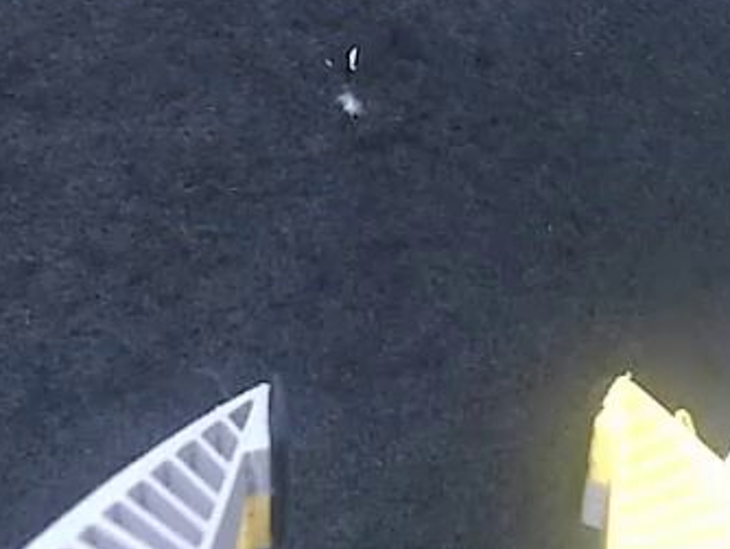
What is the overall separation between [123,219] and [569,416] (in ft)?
0.341

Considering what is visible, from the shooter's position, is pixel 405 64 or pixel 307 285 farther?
pixel 405 64

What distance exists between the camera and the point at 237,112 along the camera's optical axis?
22.7 cm

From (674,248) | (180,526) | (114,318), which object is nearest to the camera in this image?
(180,526)

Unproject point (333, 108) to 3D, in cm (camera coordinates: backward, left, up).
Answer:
(-23.7, 0.8, 4.0)

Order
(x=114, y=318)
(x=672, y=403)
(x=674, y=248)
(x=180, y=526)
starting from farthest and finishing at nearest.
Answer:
(x=674, y=248)
(x=672, y=403)
(x=114, y=318)
(x=180, y=526)

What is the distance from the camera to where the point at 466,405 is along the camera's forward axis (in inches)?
8.25

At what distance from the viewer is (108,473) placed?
180 mm

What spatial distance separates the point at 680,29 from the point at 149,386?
194mm

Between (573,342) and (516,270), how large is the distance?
0.069 ft

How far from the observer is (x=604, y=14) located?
28.5 centimetres

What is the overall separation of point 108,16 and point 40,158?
0.042 m

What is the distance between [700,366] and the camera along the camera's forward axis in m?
0.235

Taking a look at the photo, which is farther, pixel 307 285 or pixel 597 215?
pixel 597 215

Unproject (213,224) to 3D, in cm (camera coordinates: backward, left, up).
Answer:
(-21.1, 3.2, 1.1)

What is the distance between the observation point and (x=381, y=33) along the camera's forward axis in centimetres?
25.4

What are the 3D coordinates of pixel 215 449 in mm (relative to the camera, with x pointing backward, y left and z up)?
(-121, 18, -21)

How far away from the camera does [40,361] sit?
0.609 ft

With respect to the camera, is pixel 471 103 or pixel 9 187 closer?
pixel 9 187

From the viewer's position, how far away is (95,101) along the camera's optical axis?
21.6 centimetres

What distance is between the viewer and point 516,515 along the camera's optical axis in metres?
0.201

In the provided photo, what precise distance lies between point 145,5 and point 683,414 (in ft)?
0.511

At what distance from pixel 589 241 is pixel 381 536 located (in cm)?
9.4
